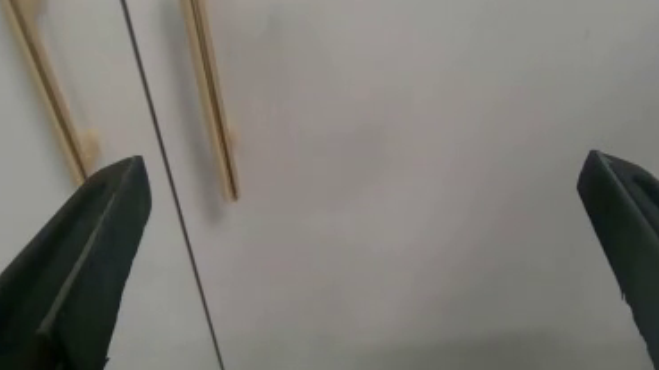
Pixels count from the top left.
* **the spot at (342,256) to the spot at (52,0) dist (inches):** 9.1
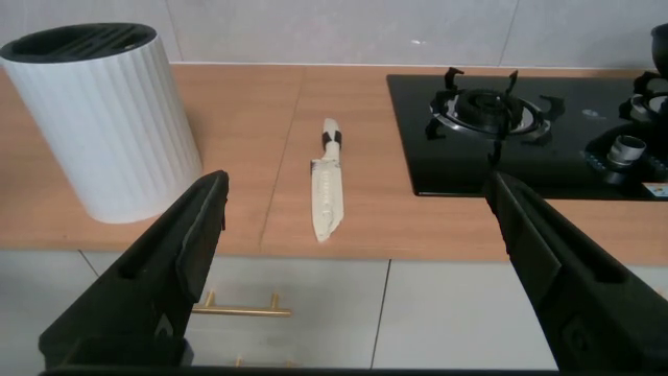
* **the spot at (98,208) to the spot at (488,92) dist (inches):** 26.6
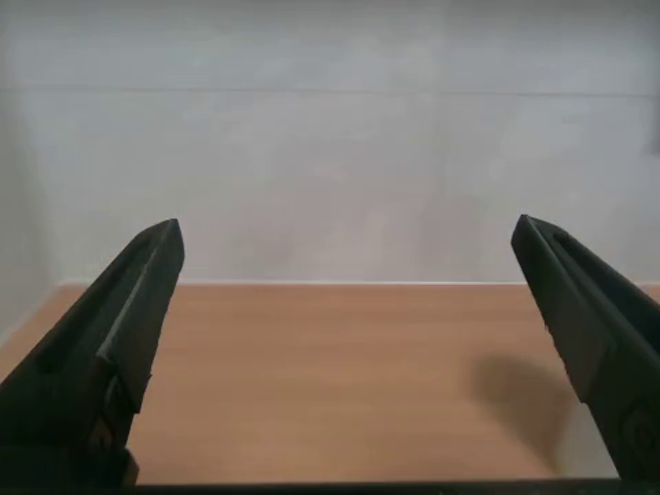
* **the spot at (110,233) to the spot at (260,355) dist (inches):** 16.6
